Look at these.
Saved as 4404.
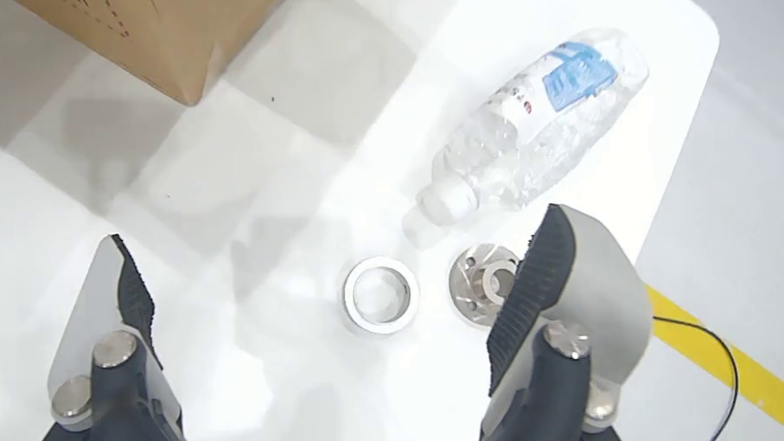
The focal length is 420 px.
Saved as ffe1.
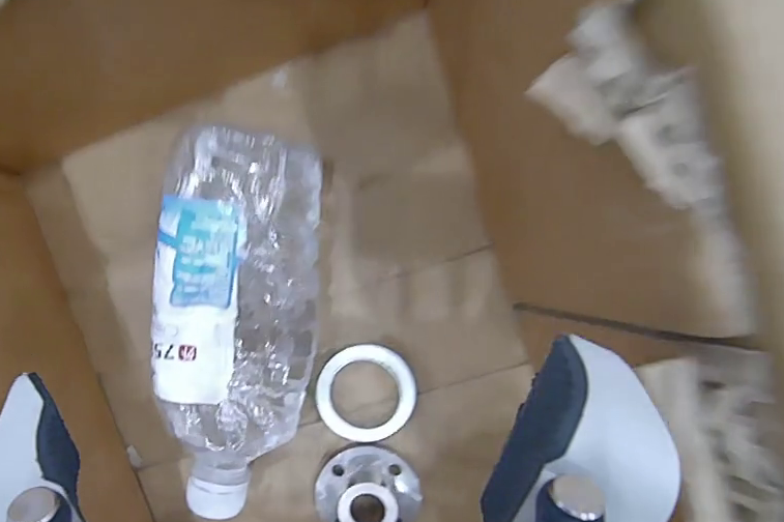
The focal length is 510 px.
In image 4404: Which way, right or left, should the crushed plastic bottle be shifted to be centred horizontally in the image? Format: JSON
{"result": "left"}

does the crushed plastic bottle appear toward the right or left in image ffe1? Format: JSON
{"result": "left"}

